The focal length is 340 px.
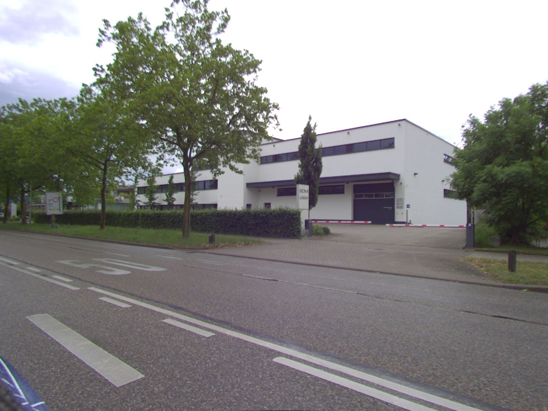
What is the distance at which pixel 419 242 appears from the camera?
1735 cm

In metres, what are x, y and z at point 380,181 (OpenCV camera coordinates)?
(9.77, -2.19, 31.10)

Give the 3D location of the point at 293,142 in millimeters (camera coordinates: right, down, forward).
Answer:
(2206, -6841, 38318)

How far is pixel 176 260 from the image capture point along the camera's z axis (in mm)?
11992

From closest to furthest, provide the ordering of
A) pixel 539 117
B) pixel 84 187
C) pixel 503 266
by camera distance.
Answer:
pixel 503 266 < pixel 539 117 < pixel 84 187

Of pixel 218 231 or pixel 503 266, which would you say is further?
pixel 218 231

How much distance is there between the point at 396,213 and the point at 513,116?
54.1 ft

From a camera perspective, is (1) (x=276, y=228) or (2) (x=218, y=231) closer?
(1) (x=276, y=228)

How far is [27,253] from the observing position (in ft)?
43.7

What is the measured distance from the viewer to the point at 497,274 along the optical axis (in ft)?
28.4

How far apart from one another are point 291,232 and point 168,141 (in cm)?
860

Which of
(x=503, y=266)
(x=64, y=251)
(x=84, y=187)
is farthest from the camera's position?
(x=84, y=187)

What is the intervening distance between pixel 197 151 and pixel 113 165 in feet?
45.6

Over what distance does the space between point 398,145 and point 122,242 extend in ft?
76.7

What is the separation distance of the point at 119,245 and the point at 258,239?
7.92 m

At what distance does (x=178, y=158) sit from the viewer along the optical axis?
2052 cm

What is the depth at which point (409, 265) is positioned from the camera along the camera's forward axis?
10.6 meters

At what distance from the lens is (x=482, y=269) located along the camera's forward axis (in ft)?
31.3

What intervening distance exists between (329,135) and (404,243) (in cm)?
1991

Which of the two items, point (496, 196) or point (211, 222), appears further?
point (211, 222)

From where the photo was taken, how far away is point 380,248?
1503cm

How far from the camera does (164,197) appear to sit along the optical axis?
187 feet

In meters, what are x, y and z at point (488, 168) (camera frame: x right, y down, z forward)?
(9.66, -1.62, 15.17)
